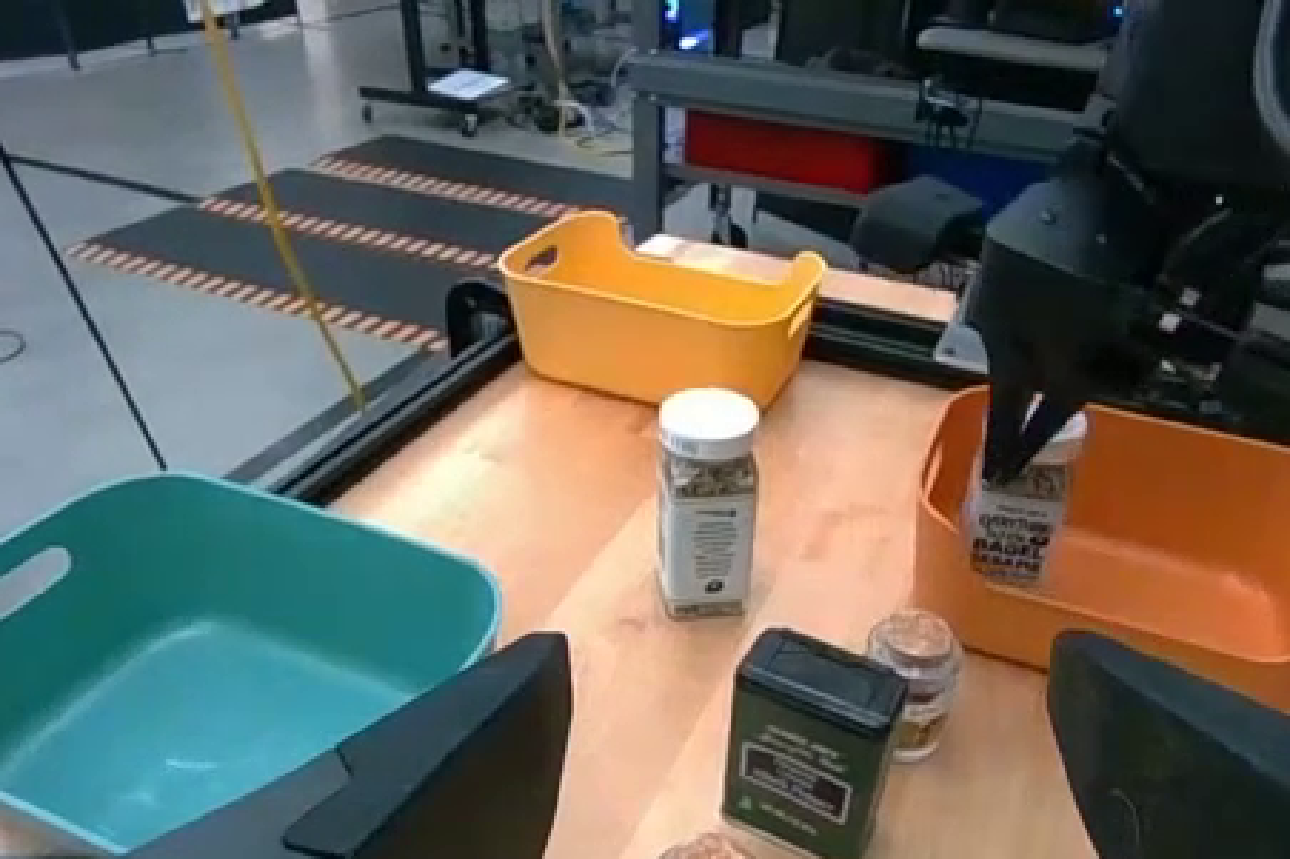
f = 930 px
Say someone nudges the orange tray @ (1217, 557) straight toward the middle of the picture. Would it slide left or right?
Left.
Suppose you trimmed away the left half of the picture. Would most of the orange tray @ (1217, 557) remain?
Yes.
